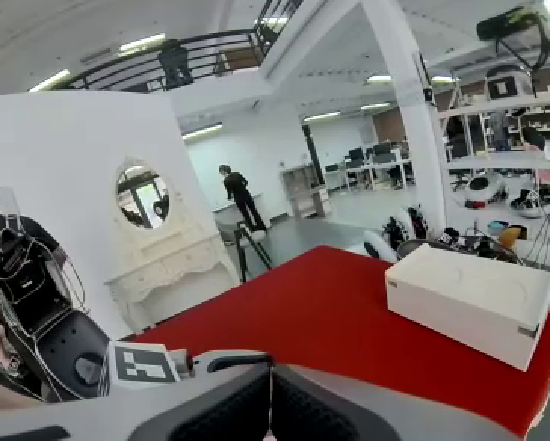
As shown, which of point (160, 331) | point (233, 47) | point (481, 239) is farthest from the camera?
point (233, 47)

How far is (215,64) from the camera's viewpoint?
3.620 m

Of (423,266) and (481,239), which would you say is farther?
(481,239)

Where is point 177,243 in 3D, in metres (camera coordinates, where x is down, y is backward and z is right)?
(0.202, -2.025, -0.908)

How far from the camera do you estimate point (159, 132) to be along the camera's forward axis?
1948 millimetres

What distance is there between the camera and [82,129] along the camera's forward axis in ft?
5.375

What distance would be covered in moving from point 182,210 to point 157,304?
92.4cm

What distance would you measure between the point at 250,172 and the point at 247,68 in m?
2.032

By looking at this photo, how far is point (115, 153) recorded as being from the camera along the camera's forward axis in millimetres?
1780

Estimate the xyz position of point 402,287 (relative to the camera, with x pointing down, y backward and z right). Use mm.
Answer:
(104, -328, 207)

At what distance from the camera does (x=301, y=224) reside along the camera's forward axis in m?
4.500

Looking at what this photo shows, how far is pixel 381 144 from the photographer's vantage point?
593.8 cm

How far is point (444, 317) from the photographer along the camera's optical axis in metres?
0.262

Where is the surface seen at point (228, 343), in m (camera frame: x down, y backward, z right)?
(0.257, -0.431, -0.099)

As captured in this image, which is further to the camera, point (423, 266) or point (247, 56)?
point (247, 56)

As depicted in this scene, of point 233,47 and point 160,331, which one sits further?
point 233,47

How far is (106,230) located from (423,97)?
2.895 m

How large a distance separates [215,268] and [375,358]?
204.3 cm

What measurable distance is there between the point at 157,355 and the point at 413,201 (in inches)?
197.21

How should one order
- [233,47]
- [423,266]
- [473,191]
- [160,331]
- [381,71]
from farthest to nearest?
[381,71], [233,47], [473,191], [160,331], [423,266]

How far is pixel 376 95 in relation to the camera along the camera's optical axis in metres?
5.970

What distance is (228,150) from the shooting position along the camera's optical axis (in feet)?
15.529

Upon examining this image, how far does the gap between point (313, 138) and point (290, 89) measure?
1.883m
